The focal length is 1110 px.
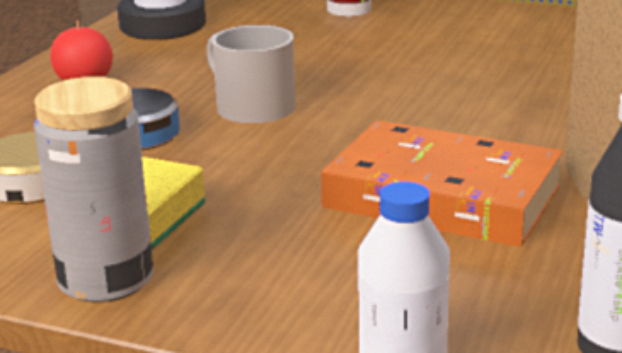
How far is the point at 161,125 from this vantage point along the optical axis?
3.428 ft

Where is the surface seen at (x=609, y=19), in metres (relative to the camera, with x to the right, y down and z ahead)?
(0.227, -0.120, 0.842)

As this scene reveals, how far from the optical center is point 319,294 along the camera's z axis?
2.662 feet

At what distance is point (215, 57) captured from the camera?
1.10 meters

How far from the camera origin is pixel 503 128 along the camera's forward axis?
1.07 meters

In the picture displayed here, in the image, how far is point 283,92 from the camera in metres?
1.10

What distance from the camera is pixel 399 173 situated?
3.001 ft

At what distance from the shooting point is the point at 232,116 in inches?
43.58

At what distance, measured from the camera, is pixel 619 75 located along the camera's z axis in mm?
824

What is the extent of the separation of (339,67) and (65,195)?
532 mm

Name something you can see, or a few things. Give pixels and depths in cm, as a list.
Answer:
- bottle [404, 297]: 66.3 cm
- jar [94, 188]: 76.3 cm

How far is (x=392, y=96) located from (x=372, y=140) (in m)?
0.19

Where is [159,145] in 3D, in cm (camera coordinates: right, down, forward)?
(-14.5, -2.9, 105.3)
